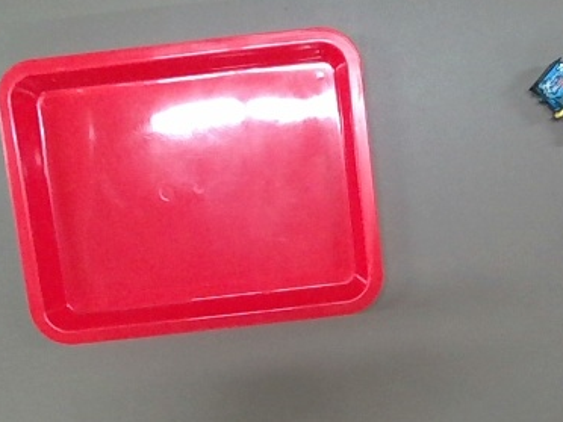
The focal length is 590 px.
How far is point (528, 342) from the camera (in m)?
0.586
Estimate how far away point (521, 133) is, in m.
0.566
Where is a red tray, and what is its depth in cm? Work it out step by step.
Position in the image: (192, 52)
Endpoints: (12, 206), (371, 167)
Size in the image = sqrt((371 - 12)^2 + (206 - 167)^2) = 361 px
Real size: about 33.3 cm
Distance = focal length * real size / size in the image = 590 * 33.3 / 361 = 54.4 cm
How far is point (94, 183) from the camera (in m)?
0.561
